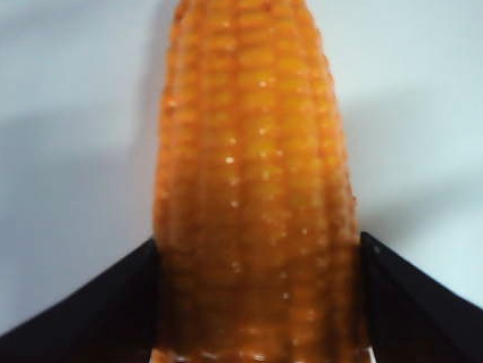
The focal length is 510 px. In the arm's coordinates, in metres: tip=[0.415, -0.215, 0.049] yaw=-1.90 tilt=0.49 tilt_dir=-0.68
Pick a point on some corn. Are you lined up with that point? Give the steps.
Corn: at (264, 331)
Spot straight below the gripper: (260, 252)
Gap right in the picture: about -0.004 m
Gap up in the picture: about -0.012 m
Picture right, in the arm's axes = (cos(yaw), sin(yaw)) = (cos(-1.90), sin(-1.90)) = (-0.323, -0.946)
Picture up, in the arm's axes = (-sin(yaw), cos(yaw)) = (0.946, -0.323)
Move = gap right * picture right + gap up * picture up = -0.004 * (-0.323, -0.946) + (-0.012) * (0.946, -0.323) = (-0.010, 0.008) m
New position = tip + move = (0.415, -0.215) + (-0.010, 0.008) = (0.405, -0.207) m
Length of the move = sqrt((-0.010)^2 + 0.008^2) = 0.013 m
Lined up (within 0.02 m)? 0.013 < 0.02, so yes
